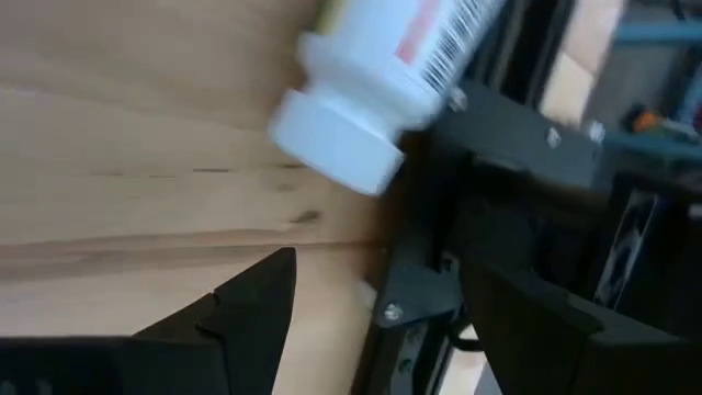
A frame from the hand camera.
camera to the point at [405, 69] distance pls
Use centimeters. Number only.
10.4
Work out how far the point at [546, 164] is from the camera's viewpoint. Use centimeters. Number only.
22.8
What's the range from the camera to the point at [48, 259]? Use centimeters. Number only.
10.6
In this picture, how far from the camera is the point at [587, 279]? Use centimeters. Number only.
13.5
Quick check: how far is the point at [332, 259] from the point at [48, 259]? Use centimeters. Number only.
11.0
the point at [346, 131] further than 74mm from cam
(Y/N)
Y
